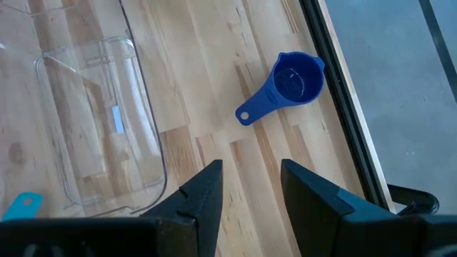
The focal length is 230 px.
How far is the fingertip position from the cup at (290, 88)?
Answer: 28.5 centimeters
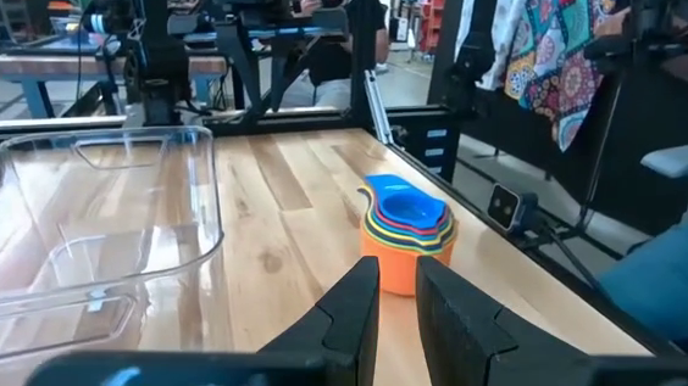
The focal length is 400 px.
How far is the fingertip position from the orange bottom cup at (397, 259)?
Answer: 21.2 centimeters
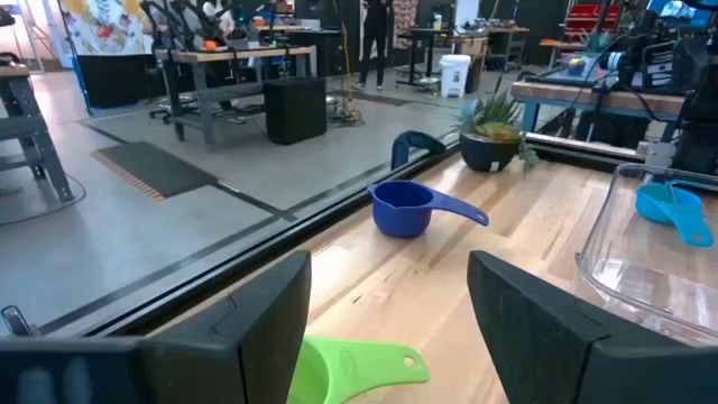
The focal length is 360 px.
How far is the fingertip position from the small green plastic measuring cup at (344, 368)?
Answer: 13.1 centimeters
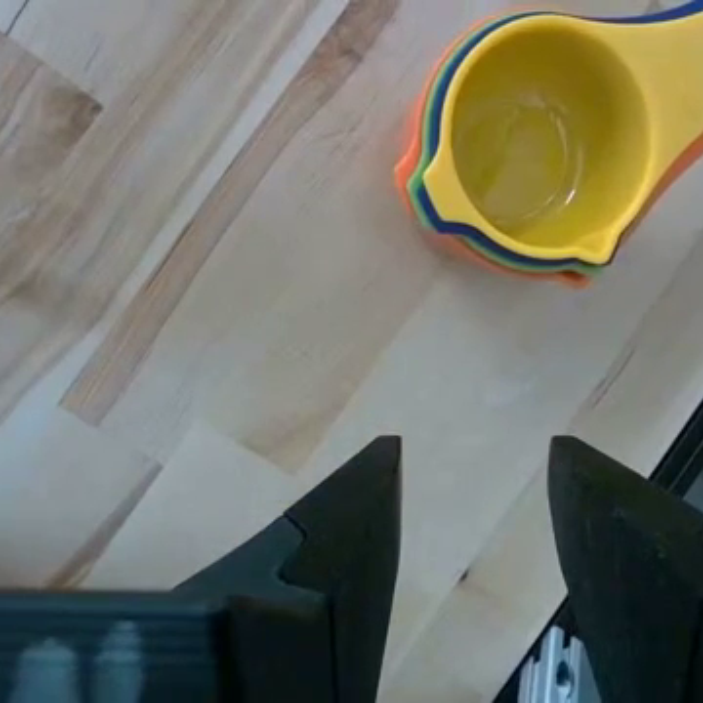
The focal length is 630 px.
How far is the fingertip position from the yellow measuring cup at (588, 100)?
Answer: 15.1 centimeters
